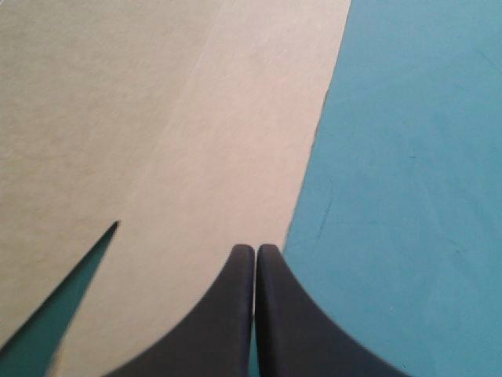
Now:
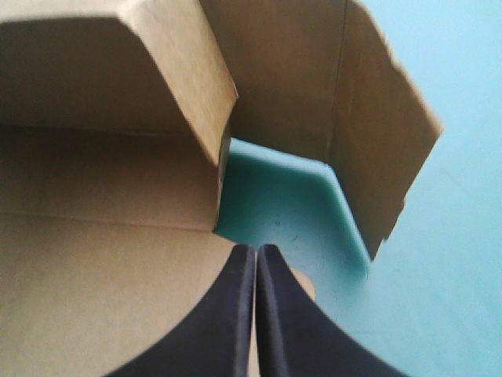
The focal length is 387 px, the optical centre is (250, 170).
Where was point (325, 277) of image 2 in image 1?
[323, 165]
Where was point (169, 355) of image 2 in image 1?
on the gripper
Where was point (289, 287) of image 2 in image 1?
on the gripper
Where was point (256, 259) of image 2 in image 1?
on the gripper
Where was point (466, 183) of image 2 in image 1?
out of view
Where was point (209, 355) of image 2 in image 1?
on the gripper
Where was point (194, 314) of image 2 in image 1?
on the gripper
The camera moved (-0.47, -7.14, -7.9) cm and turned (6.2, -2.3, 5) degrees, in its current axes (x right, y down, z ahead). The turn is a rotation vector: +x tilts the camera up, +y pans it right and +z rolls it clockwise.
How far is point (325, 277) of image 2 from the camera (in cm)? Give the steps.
Match in image 1: (323, 165)
Lens distortion: small
Without the rotation = (323, 165) rotated by (-6.2, 2.3, -5) degrees = (341, 200)
Parallax in y = 200 - 277 = -77 px
Pixels from centre = 200 - 170 = 30 px
Depth = (focal length * move down - pixels from centre * move ahead) / parallax = (387 * (-7.14) - 30 * (-7.9)) / (-77) = (-2763.18 - (-237)) / (-77) = -2526.18 / (-77) = 32.8 cm
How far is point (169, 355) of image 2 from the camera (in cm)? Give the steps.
Match in image 1: it moves with the camera, so can't triangulate
Depth ~ 6.4 cm
